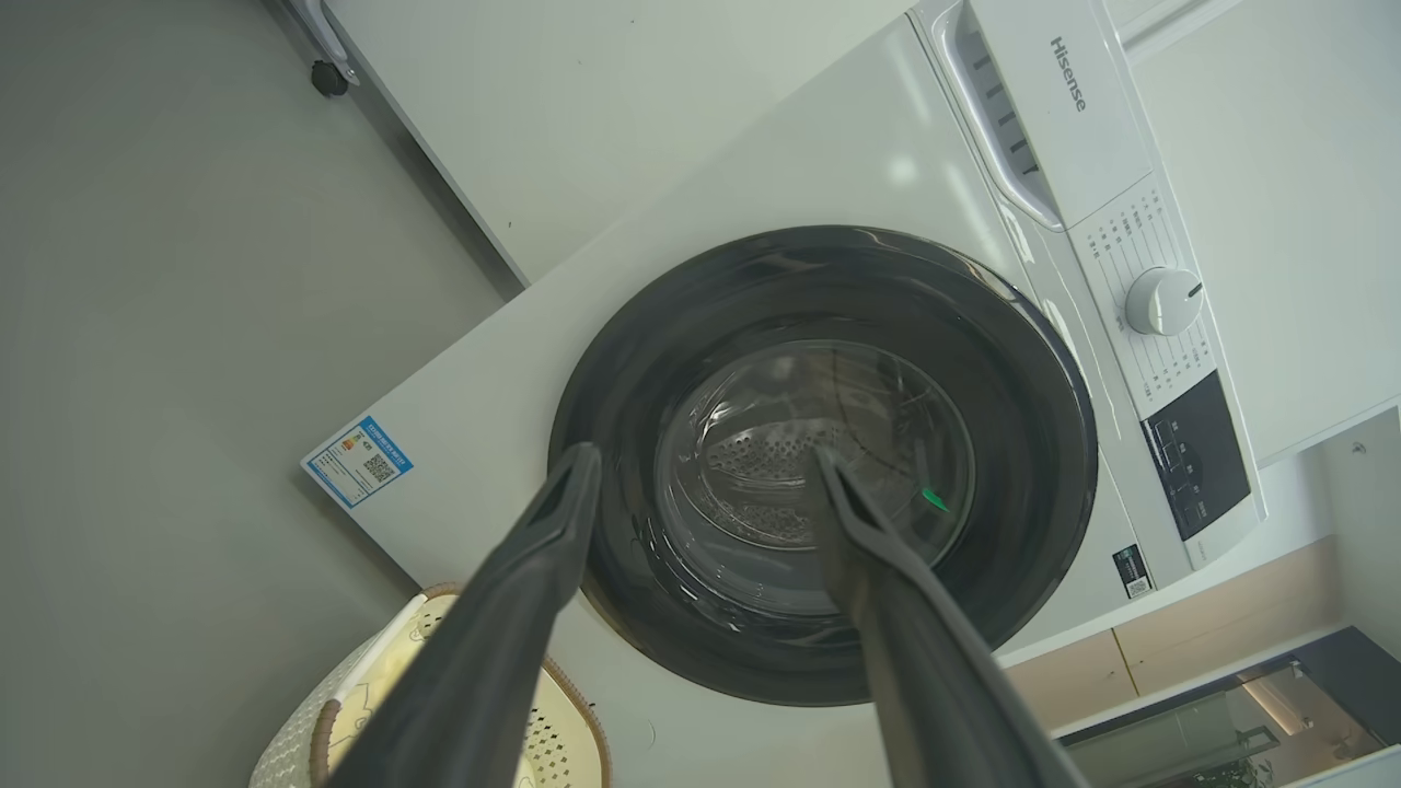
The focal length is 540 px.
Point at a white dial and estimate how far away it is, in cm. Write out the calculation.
Pixel: (1159, 301)
Edge pixels: (1126, 301), (1202, 301)
Span in pixels = 1202 − 1126 = 76 px
Actual span ≈ 6.2 cm
Depth = focal length × actual span / span in pixels = 540 × 6.2 / 76 = 44.1 cm
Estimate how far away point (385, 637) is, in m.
0.421
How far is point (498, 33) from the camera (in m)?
0.969
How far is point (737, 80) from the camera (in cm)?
97.5
